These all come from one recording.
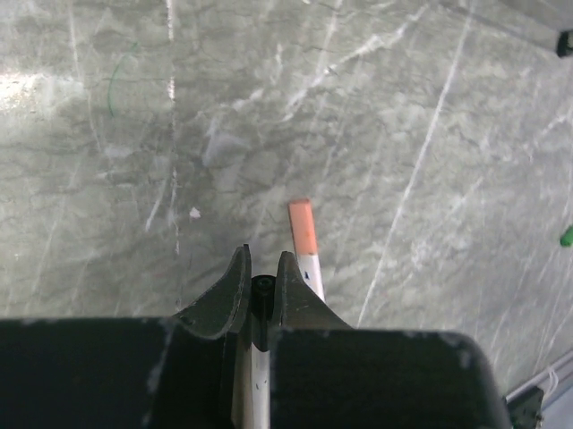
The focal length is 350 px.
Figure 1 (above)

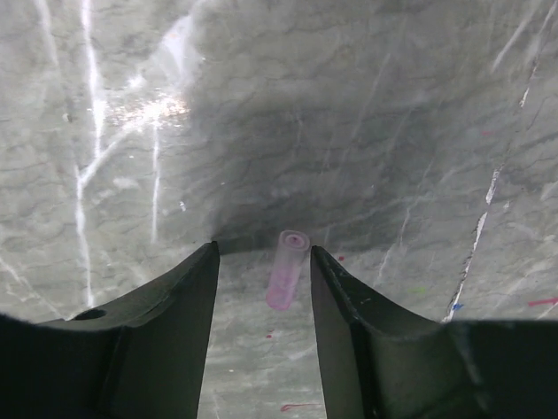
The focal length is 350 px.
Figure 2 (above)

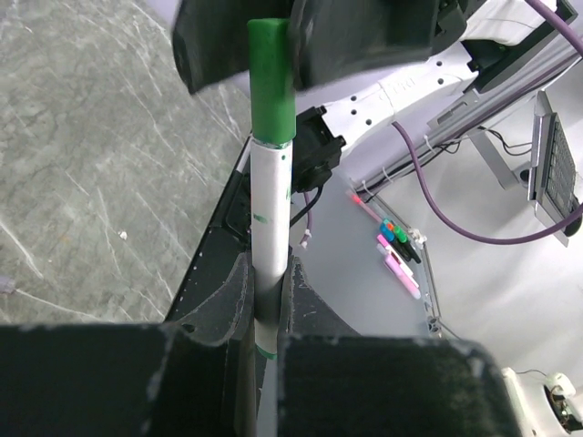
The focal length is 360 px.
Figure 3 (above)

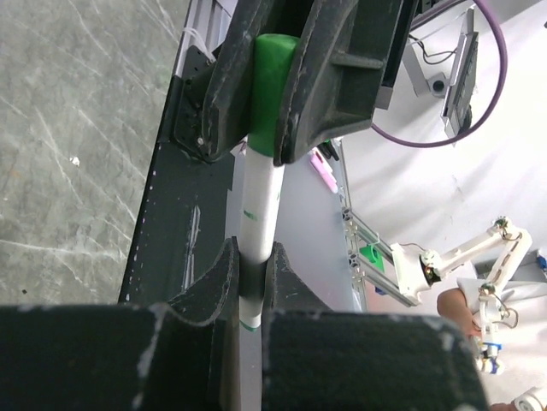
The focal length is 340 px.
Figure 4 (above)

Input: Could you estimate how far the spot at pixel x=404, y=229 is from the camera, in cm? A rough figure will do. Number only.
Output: 158
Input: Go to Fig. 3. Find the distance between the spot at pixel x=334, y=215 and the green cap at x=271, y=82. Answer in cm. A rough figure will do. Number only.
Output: 59
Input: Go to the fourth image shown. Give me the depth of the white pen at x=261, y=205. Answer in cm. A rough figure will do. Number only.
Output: 11
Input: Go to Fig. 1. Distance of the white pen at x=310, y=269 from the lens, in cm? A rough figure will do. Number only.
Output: 20
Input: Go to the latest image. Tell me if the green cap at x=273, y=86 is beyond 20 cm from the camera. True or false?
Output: false
